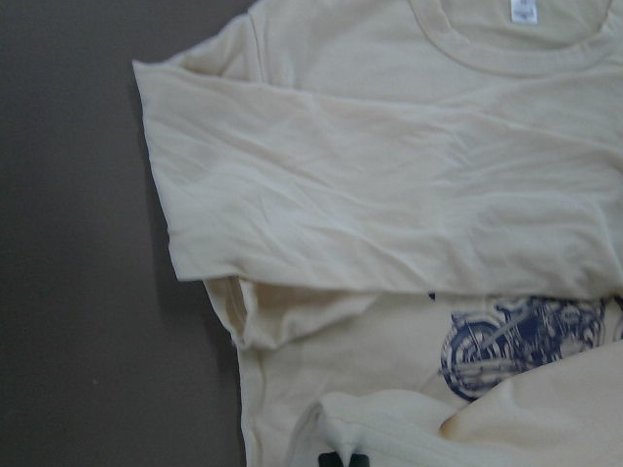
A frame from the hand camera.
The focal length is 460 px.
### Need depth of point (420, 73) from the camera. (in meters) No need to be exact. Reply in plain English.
Roughly 0.35 metres from the viewpoint.

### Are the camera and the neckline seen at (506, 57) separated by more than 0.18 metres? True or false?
True.

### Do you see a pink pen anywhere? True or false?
False.

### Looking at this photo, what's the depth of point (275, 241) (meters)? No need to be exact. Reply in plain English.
Around 0.27 metres.

